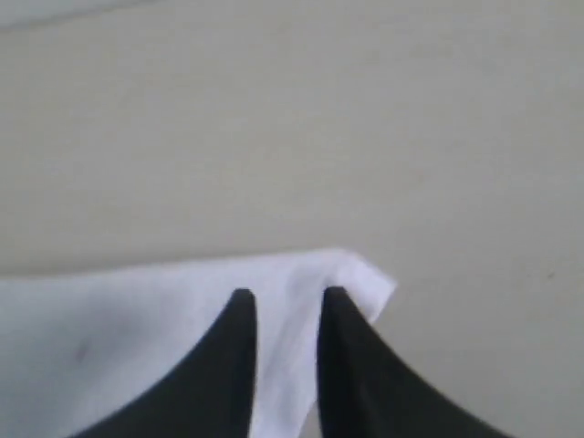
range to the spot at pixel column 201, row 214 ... 19.0 centimeters
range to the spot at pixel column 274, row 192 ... 18.6 centimeters
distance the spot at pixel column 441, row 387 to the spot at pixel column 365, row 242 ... 5.8 centimeters
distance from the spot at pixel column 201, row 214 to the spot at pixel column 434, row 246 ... 9.5 centimeters
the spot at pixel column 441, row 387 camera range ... 16.2 centimeters
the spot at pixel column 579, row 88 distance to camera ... 17.2 centimeters
